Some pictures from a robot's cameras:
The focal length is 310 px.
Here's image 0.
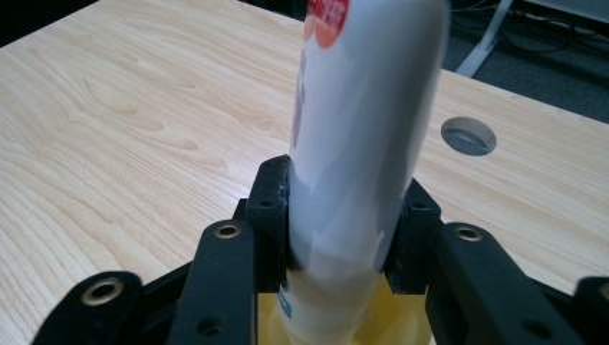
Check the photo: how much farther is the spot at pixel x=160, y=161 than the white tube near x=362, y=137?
Approximately 0.229 meters.

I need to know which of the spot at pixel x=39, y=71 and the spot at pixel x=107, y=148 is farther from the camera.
The spot at pixel x=39, y=71.

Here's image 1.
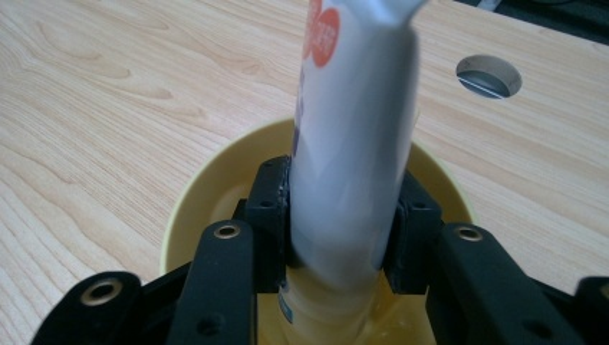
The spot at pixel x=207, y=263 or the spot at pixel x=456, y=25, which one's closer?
The spot at pixel x=207, y=263.

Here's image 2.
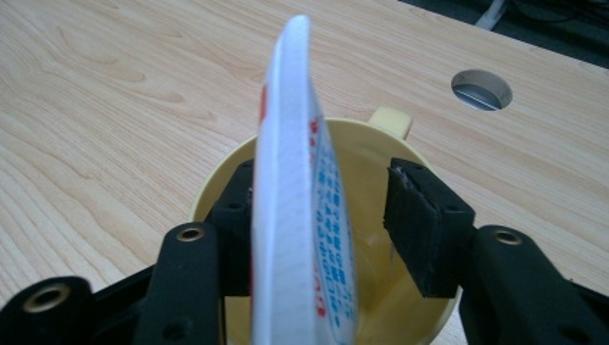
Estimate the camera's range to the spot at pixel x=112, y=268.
Approximately 0.193 meters.

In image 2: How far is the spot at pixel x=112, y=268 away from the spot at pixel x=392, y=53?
Approximately 0.283 meters.

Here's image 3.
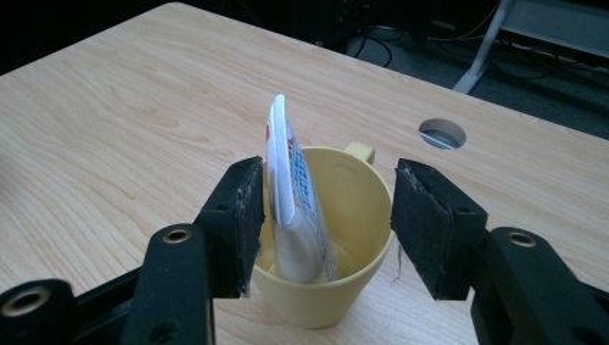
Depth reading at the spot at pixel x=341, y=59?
Approximately 0.445 meters.

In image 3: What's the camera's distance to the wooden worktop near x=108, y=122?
Approximately 0.365 meters.

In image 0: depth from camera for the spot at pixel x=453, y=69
Approximately 1.389 meters.

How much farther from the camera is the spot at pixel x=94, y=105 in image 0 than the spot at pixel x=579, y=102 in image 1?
0.102 meters.

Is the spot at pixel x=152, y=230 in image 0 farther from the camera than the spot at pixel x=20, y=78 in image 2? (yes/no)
No.

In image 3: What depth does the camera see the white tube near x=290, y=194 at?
Approximately 0.100 meters.

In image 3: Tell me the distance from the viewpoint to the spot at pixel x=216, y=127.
Approximately 0.356 meters.

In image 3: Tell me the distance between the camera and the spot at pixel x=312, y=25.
Approximately 1.382 meters.

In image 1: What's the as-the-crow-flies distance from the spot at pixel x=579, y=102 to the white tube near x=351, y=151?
Approximately 0.268 meters.

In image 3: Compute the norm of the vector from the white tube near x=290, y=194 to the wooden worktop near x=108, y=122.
Approximately 0.355 meters.

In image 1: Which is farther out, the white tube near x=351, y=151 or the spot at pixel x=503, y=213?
The spot at pixel x=503, y=213.

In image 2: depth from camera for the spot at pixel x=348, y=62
Approximately 0.288 meters.

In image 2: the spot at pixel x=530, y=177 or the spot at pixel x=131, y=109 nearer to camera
The spot at pixel x=530, y=177.

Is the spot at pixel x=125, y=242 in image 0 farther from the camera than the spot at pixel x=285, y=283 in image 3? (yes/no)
Yes.

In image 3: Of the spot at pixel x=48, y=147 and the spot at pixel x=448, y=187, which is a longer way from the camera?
The spot at pixel x=48, y=147.

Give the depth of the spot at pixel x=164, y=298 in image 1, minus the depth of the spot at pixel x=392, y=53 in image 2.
-0.227 meters.

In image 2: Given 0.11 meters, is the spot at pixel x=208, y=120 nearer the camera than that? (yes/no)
No.

